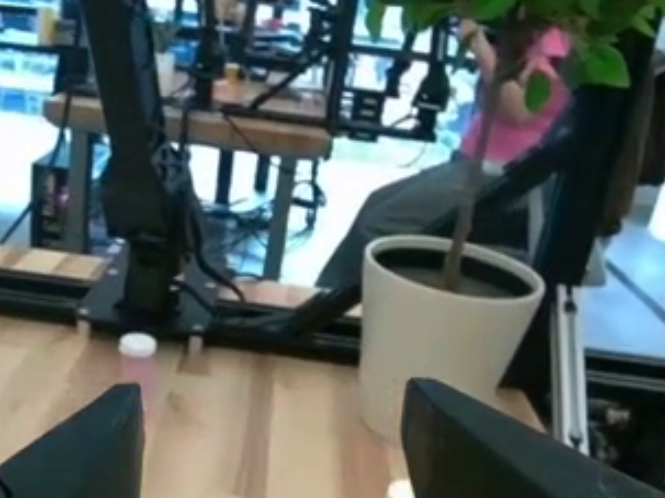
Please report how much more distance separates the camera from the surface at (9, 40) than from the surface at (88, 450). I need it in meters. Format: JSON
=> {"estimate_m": 3.73}
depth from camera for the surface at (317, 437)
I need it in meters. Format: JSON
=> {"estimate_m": 0.55}
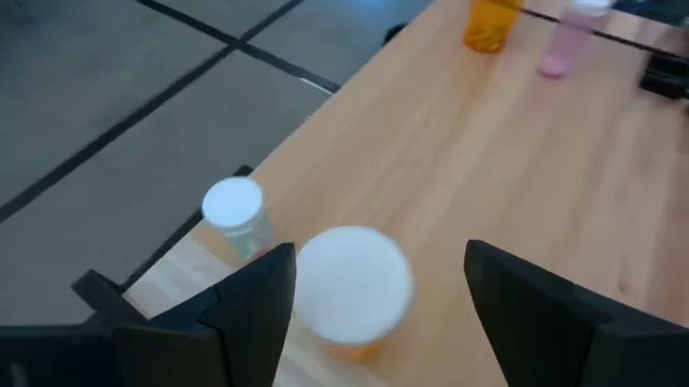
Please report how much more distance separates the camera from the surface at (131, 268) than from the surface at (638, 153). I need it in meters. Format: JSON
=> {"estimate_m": 0.75}
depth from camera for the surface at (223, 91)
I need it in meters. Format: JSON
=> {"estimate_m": 1.68}
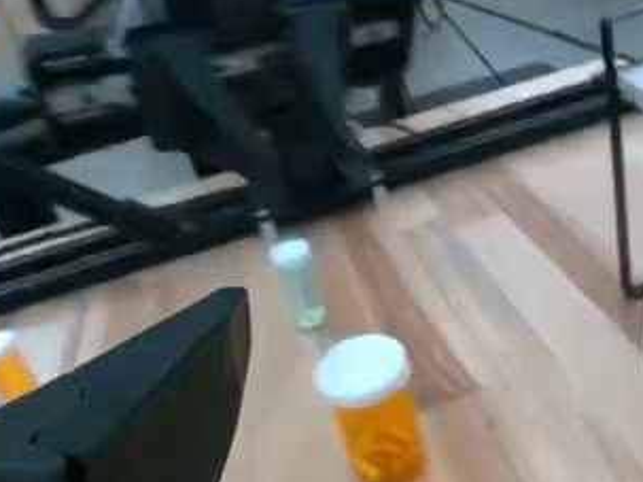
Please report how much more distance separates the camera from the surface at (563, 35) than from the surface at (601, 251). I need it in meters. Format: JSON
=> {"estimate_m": 3.22}
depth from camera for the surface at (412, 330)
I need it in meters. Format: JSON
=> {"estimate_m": 0.46}
